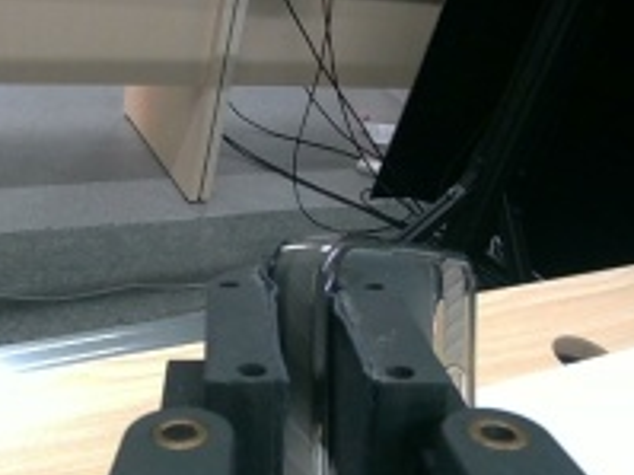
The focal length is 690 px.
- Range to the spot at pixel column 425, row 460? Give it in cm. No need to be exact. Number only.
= 8
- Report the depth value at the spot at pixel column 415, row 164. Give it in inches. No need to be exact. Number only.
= 65
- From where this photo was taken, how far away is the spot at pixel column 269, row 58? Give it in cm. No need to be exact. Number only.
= 172
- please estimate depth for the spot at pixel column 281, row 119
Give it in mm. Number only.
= 2407
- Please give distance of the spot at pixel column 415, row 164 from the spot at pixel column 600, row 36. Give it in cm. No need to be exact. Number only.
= 45
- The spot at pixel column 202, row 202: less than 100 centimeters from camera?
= no
